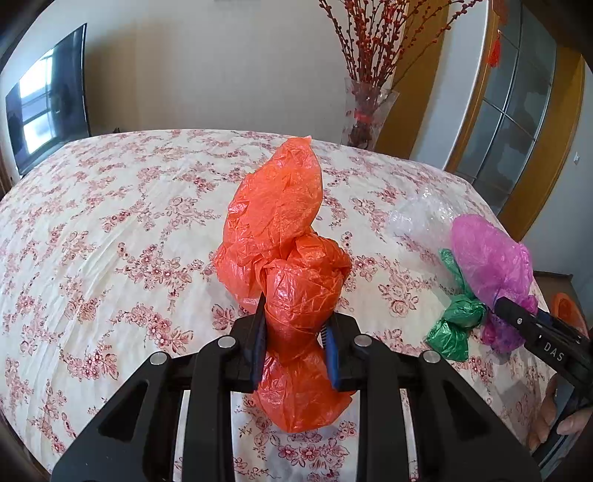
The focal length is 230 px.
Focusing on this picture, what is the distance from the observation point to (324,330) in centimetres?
9.1

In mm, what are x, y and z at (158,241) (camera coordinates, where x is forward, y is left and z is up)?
(186, 129, -1)

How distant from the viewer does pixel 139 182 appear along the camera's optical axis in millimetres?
252

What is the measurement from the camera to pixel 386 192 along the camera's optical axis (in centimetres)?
31.1

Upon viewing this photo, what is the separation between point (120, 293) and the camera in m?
0.141

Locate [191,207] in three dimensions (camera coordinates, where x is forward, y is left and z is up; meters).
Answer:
(0.227, 0.113, 0.035)

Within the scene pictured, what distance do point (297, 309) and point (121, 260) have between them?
177 mm

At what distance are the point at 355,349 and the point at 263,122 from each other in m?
0.878

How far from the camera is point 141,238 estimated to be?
185mm

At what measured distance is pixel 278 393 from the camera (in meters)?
0.085

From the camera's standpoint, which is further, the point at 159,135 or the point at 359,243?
the point at 159,135

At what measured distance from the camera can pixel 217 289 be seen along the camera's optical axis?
0.163 metres

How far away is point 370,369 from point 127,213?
0.882ft

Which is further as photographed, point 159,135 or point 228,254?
point 159,135

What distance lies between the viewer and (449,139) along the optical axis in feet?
2.431

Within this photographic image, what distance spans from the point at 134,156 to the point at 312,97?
0.645m

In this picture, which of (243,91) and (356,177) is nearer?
(356,177)
